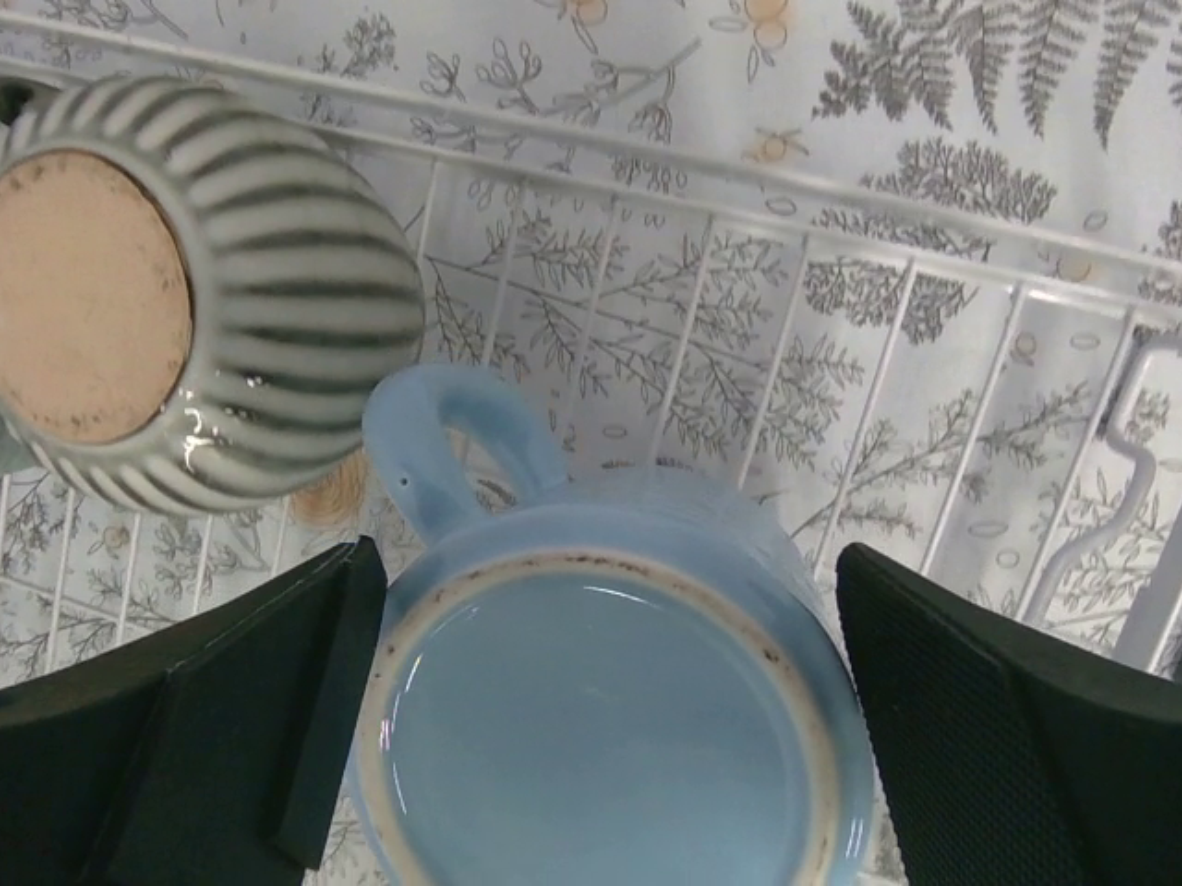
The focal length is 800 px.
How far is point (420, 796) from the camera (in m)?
0.14
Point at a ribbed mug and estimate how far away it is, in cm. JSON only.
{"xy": [200, 314], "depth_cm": 15.6}
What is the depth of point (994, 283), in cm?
23.9
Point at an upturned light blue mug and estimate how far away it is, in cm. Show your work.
Location: (606, 739)
Opposite edges: (379, 624), (822, 624)
Size in the image = 822 - 379 = 443 px
True size: about 7.8 cm
Distance from the camera = focal length * true size / size in the image = 800 * 7.8 / 443 = 14.1 cm
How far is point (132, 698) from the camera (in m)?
0.08
